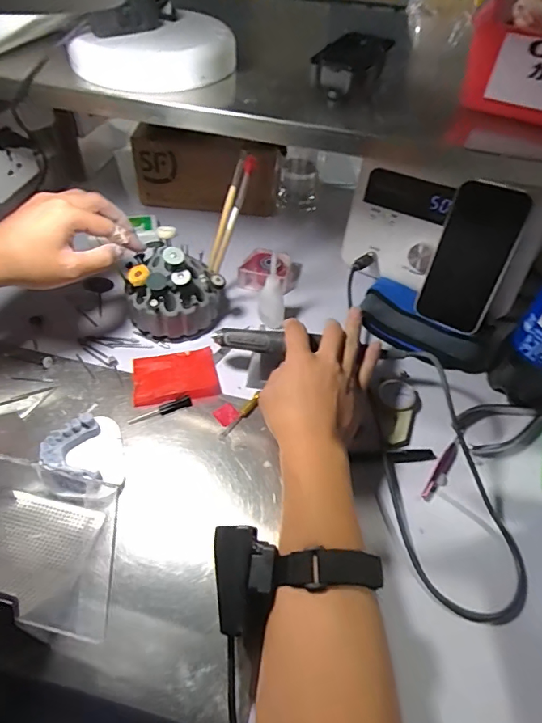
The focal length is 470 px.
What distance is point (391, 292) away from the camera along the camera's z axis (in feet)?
1.84

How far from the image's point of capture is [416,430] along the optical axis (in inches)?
18.16

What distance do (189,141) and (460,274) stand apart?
1.263 ft

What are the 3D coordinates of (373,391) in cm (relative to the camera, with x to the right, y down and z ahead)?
(10.4, 3.0, 47.5)

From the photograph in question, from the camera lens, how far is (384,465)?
43.4 cm

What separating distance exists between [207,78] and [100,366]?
30.2 cm

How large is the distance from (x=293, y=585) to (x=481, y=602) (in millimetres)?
163

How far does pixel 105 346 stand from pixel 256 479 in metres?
0.24

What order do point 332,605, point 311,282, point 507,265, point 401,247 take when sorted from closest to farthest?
point 332,605, point 507,265, point 401,247, point 311,282

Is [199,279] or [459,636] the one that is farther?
[199,279]

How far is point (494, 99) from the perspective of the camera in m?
0.38

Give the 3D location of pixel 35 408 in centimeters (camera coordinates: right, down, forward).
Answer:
(-23.7, 4.7, 46.9)

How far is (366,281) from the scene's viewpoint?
23.47 inches

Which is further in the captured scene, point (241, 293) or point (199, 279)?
point (241, 293)

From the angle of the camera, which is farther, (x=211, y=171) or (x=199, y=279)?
(x=211, y=171)

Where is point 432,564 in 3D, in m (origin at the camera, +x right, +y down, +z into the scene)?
(0.132, 0.167, 0.382)

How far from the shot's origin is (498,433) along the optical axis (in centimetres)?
46.6

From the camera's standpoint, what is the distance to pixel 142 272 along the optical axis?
19.70 inches

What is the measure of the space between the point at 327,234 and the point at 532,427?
0.38 meters

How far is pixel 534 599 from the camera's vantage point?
14.40 inches

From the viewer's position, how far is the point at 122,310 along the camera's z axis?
56.2 cm

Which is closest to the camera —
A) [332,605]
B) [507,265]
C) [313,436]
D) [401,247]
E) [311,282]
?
[332,605]

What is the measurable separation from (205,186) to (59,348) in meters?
0.32
